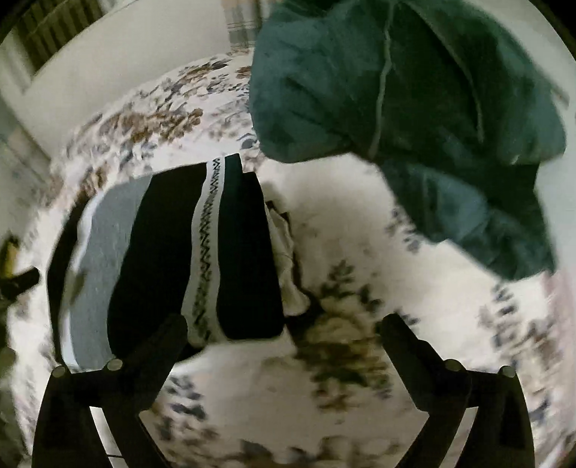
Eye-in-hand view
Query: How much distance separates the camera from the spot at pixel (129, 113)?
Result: Approximately 54.4 centimeters.
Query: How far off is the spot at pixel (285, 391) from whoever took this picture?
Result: Approximately 22.4 centimeters.
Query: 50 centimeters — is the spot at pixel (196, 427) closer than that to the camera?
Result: Yes.
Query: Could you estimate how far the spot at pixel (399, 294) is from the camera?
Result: Approximately 26.6 centimeters.
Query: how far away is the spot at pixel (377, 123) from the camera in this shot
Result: Approximately 30.7 centimeters.
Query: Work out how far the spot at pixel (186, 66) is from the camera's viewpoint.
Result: Approximately 66.5 centimeters.
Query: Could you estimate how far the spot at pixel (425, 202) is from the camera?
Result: Approximately 31.0 centimeters.
